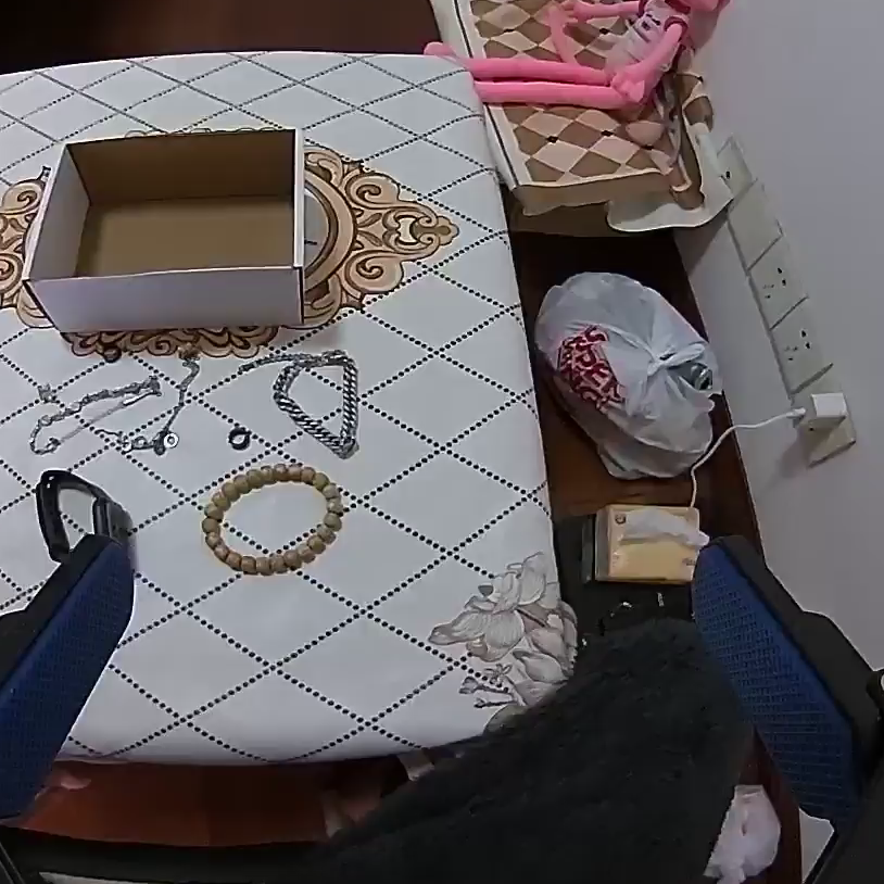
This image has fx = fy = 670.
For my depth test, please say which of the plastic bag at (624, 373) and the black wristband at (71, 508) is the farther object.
The plastic bag is farther.

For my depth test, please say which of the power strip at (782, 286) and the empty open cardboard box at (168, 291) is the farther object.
The power strip is farther.

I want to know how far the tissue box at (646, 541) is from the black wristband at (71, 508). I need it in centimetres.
Straight line: 65.3 centimetres.

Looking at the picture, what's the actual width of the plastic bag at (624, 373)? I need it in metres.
Looks like 0.198 metres.

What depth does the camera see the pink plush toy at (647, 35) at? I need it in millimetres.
Roughly 837 millimetres from the viewpoint.

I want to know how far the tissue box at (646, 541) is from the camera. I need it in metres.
Roughly 0.770 metres.

